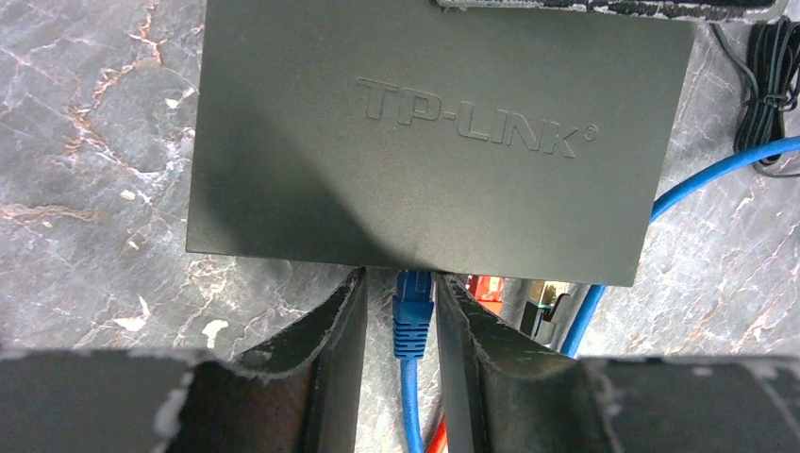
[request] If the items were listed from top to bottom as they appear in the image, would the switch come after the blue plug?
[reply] no
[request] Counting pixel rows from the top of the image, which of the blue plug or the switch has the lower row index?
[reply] the switch
